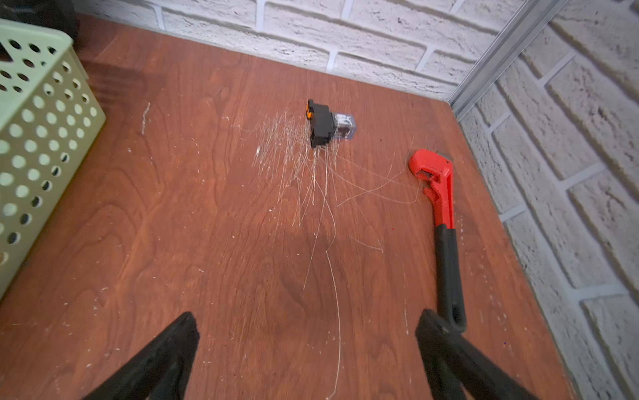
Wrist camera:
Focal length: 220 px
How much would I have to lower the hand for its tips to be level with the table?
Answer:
0.116 m.
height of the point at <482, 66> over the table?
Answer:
0.052 m.
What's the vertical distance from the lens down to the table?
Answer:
0.221 m.
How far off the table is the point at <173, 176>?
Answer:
0.000 m.
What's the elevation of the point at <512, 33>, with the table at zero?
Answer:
0.108 m.
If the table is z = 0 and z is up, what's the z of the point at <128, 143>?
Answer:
0.000 m.
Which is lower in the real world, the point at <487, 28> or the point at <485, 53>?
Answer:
The point at <485, 53>.
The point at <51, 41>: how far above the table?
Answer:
0.077 m.
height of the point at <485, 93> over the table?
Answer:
0.018 m.
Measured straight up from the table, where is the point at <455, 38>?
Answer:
0.080 m.
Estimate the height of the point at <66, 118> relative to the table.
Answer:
0.044 m.
